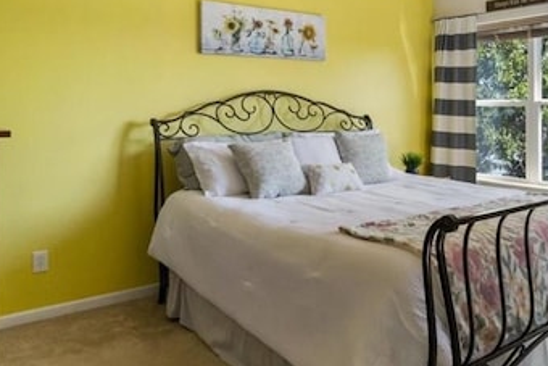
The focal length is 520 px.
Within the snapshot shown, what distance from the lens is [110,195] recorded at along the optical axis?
134 inches

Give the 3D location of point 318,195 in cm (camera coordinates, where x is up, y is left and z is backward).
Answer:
(-7, -28, -316)

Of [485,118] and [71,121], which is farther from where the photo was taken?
[485,118]

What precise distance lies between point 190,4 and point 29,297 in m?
2.06

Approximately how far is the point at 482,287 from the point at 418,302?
0.31 m

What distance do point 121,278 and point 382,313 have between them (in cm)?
227

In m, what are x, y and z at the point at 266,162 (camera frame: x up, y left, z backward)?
(0.14, 0.04, -3.17)

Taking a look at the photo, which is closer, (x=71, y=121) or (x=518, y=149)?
(x=71, y=121)

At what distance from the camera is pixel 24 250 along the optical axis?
3191 millimetres

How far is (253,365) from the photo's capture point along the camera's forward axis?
2515 millimetres

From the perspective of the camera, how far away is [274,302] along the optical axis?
2.15 m

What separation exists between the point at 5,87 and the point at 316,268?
83.6 inches

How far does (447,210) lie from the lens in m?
2.53

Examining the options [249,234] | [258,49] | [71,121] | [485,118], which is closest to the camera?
[249,234]

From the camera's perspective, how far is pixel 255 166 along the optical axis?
3.14 m

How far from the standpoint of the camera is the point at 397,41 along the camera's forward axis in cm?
460

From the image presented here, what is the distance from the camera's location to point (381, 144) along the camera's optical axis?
3801 millimetres

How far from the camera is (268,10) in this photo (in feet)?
12.4

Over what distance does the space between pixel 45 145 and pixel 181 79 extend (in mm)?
924

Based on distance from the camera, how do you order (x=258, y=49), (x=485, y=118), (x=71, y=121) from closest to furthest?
(x=71, y=121), (x=258, y=49), (x=485, y=118)

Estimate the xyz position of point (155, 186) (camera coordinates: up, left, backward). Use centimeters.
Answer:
(-1, 76, -348)

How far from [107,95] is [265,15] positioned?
1.29 m
